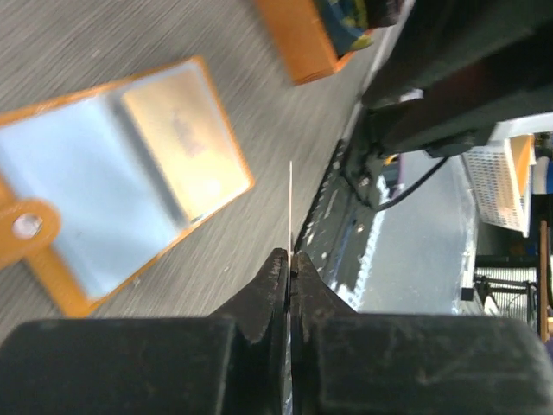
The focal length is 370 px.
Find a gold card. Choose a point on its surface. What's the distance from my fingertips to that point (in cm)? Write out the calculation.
Where the fingertips would meet: pixel (286, 254), depth: about 14.9 cm
Gold card: pixel (172, 105), depth: about 22.9 cm
Forward = object depth - fingertip depth = 22.9 - 14.9 = 8.0 cm
Right of the fingertips: about -7.2 cm
Down from the fingertips: about -8.2 cm
Total distance = sqrt(forward^2 + right^2 + down^2) = sqrt(8.0^2 + (-7.2)^2 + (-8.2)^2) = 13.5 cm
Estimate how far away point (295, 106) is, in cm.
36.0
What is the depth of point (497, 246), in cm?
381.5
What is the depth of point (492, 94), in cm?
16.0
